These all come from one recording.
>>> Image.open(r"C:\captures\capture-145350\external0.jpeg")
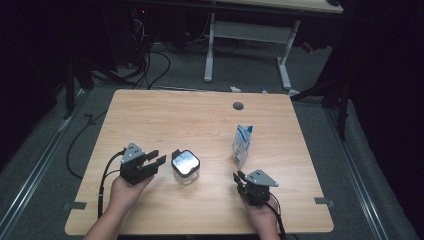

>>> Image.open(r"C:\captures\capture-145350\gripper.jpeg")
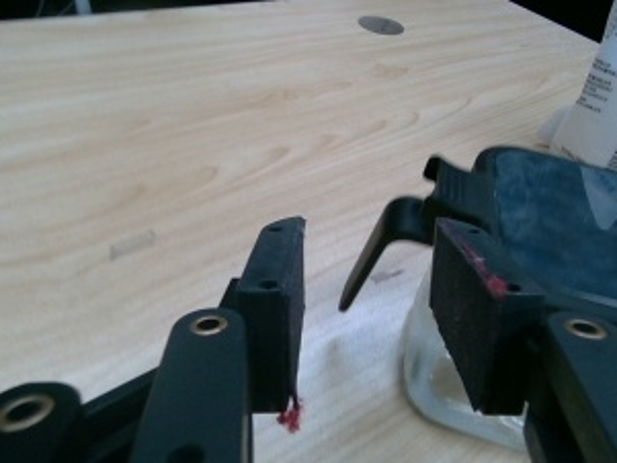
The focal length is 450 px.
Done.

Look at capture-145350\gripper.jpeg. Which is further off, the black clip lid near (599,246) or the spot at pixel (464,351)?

black clip lid near (599,246)

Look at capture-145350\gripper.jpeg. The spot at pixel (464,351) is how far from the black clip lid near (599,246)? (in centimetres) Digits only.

7.7

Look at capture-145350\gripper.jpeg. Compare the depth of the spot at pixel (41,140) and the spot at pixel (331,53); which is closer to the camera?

spot at pixel (41,140)

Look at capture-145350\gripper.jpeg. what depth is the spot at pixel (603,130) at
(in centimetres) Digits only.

26.7

